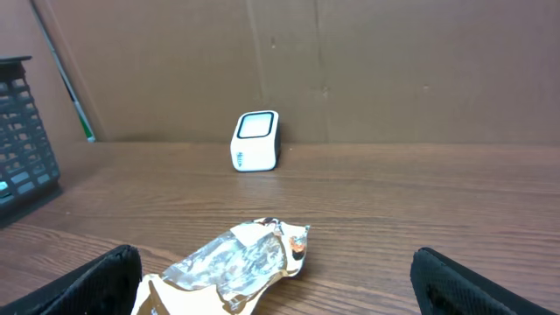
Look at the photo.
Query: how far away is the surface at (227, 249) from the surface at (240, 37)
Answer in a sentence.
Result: The distance is about 0.475 metres.
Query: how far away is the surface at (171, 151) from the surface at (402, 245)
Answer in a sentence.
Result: The distance is about 0.608 metres.
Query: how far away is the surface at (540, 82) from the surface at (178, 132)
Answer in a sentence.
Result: The distance is about 0.805 metres.
